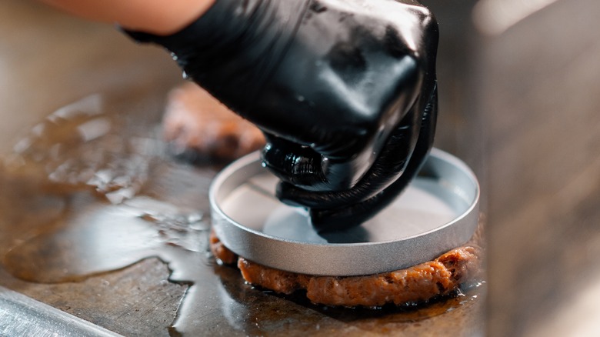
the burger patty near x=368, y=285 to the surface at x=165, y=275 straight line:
0.099 metres
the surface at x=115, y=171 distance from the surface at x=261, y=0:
0.219 metres
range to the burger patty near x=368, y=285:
0.411 metres
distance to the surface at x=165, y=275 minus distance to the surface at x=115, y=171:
-0.102 metres
